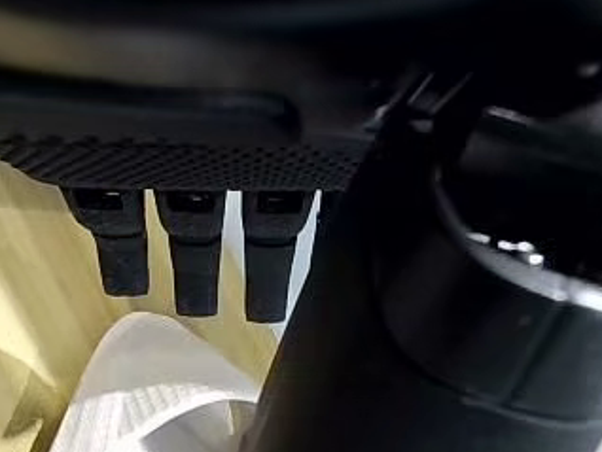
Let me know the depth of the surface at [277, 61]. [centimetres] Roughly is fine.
approximately 5 centimetres
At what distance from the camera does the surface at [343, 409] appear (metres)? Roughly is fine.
approximately 0.06 metres
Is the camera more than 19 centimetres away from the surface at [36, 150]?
no
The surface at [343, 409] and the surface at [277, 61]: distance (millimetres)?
approximately 36 millimetres
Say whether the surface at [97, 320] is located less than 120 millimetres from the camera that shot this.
no
